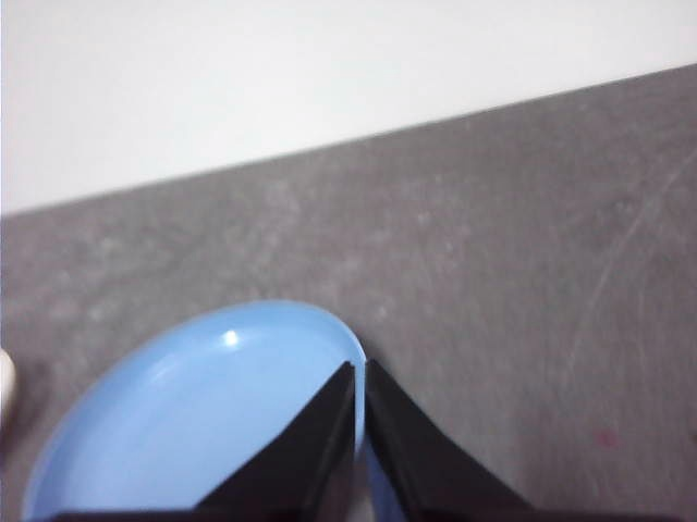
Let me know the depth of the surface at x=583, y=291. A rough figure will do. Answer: 32cm
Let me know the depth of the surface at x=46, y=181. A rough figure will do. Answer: 82cm
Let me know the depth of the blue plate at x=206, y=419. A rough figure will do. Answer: 31cm
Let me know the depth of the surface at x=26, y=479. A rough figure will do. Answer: 31cm
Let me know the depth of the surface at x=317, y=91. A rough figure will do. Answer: 69cm
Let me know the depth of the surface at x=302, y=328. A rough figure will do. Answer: 35cm
